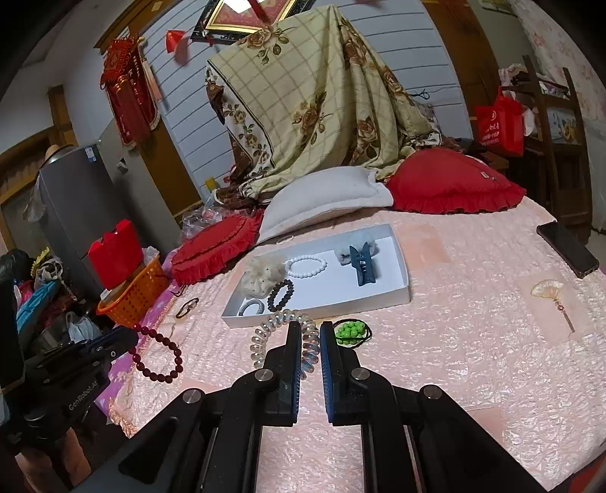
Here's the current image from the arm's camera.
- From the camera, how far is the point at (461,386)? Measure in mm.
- 189 mm
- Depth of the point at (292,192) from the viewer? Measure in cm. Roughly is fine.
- 67 cm
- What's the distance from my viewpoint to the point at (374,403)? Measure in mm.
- 60 mm
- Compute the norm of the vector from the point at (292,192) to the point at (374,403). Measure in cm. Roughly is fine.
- 67 cm
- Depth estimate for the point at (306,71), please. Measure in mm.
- 802 mm
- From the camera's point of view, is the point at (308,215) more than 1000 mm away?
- no
